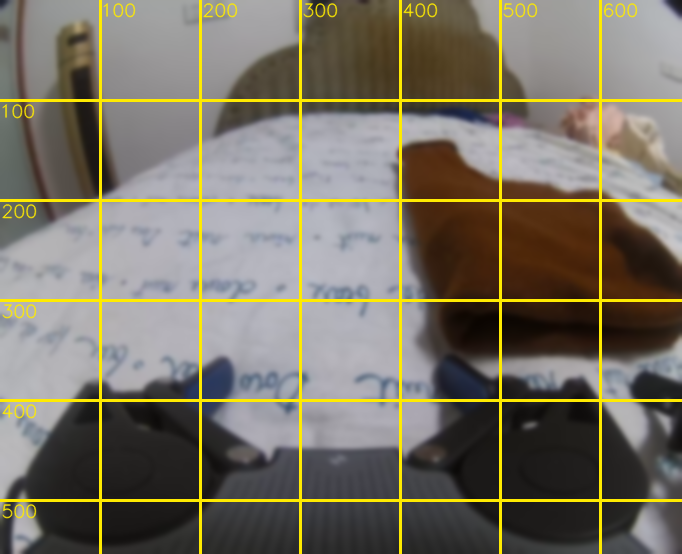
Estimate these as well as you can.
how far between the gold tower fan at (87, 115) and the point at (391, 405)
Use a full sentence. As the crow flies, the gold tower fan at (87, 115) to the point at (391, 405) is 104.5 centimeters.
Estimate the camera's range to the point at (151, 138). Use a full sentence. The image puts the point at (151, 138) at a depth of 93.0 centimeters.
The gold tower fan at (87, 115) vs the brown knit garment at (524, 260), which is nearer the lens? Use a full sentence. Measured from the camera, the closer of the gold tower fan at (87, 115) and the brown knit garment at (524, 260) is the brown knit garment.
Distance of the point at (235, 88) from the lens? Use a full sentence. Seen from the camera, the point at (235, 88) lies at a depth of 97.6 centimeters.
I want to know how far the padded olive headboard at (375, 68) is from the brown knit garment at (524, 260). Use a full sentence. The distance from the padded olive headboard at (375, 68) to the brown knit garment at (524, 260) is 135.8 centimeters.
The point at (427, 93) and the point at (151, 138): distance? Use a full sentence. The point at (151, 138) lies at a distance from the point at (427, 93) of about 125.5 centimeters.
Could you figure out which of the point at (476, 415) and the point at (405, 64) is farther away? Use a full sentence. Between the point at (476, 415) and the point at (405, 64), the one lying at greater depth is the point at (405, 64).
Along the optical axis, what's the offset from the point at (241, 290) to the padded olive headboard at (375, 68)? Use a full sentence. Depth-wise, the padded olive headboard at (375, 68) exceeds the point at (241, 290) by 96.8 centimeters.
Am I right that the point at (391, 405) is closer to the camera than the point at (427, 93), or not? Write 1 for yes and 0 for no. 1
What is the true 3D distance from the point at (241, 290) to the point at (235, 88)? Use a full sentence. The 3D distance between the point at (241, 290) and the point at (235, 88) comes to 111.1 centimeters.
